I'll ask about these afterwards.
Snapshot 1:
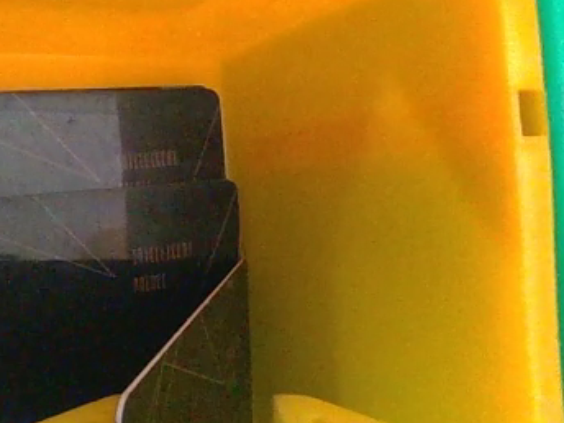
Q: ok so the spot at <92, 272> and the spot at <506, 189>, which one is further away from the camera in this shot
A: spot at <92, 272>
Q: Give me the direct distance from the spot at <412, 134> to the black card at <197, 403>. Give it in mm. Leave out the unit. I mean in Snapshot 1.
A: 54
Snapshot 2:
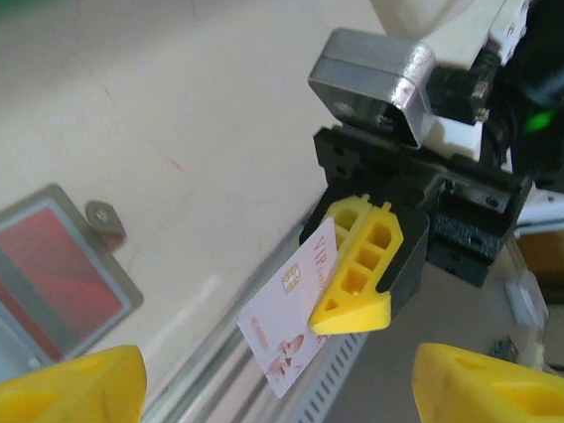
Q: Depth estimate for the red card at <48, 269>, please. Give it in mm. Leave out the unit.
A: 245
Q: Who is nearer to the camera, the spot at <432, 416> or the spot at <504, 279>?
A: spot at <432, 416>
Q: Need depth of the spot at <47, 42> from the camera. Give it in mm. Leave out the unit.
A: 273
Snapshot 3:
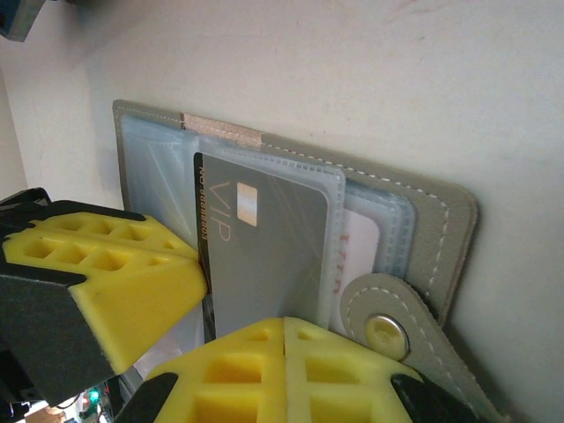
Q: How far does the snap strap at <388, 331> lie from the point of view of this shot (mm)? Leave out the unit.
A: 71
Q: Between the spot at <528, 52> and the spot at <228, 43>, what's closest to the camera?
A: spot at <528, 52>
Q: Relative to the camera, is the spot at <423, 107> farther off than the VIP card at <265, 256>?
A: No.
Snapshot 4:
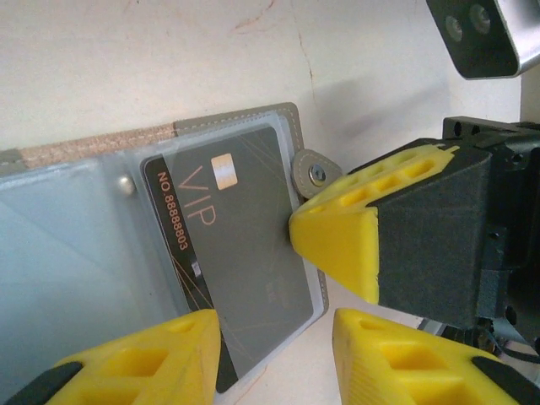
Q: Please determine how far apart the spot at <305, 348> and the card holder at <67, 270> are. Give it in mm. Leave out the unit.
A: 116
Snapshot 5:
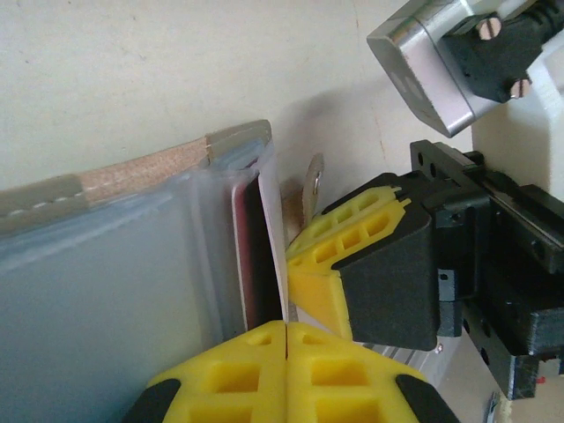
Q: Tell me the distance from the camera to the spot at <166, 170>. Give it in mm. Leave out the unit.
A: 115
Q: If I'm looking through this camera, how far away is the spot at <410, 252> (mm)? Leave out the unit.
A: 117
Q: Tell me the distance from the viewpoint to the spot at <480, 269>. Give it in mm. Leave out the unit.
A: 123
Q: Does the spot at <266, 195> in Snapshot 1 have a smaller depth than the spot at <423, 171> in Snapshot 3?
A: No.
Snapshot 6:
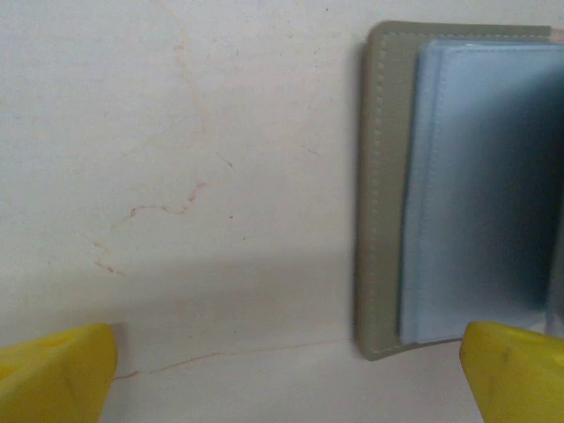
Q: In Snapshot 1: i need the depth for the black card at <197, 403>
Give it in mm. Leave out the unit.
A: 98
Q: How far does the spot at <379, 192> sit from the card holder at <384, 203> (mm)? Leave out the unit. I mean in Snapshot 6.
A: 4
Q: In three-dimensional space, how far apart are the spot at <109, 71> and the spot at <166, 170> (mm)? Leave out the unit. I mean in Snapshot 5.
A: 33
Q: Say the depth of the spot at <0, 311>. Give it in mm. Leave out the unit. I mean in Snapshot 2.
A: 225
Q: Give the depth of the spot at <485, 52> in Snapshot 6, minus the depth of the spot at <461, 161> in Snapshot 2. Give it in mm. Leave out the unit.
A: -76
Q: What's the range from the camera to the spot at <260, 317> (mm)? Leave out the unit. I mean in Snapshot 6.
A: 112
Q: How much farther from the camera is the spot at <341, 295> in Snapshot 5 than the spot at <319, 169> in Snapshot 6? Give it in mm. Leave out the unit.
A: 21
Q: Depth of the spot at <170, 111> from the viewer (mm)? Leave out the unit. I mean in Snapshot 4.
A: 110
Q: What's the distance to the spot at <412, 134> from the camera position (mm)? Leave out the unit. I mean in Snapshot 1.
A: 106
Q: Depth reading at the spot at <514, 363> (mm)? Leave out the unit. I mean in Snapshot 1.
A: 99
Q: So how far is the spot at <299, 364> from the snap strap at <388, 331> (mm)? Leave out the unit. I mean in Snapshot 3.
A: 20
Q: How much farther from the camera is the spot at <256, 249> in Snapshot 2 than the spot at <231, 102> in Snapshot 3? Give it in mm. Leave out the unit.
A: 259
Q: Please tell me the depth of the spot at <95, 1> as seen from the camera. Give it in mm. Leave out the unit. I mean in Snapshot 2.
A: 302
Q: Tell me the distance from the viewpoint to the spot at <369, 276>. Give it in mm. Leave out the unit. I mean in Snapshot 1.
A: 117
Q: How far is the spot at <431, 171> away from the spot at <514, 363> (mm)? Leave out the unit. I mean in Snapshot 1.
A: 31
